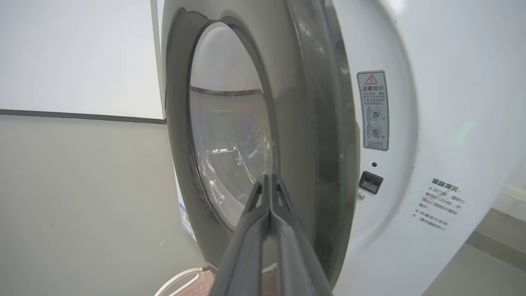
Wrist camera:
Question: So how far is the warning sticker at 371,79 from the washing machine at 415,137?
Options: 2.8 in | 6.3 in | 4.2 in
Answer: 2.8 in

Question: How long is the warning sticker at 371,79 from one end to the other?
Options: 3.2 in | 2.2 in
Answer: 3.2 in

